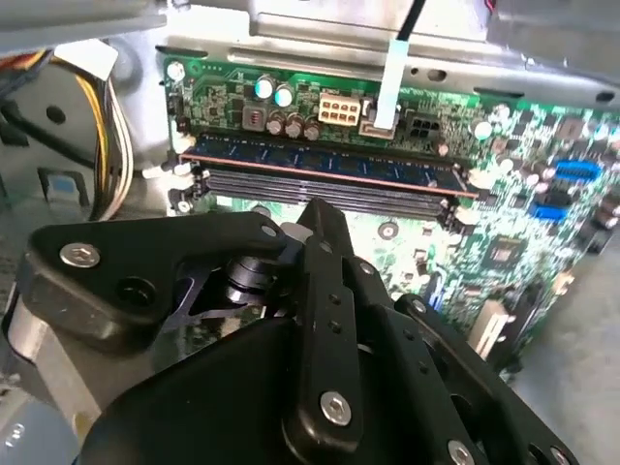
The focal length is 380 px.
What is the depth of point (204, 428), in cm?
5.7
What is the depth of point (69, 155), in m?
0.216
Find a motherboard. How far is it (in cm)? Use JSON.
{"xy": [455, 181], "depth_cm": 17.9}
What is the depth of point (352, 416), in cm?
6.2
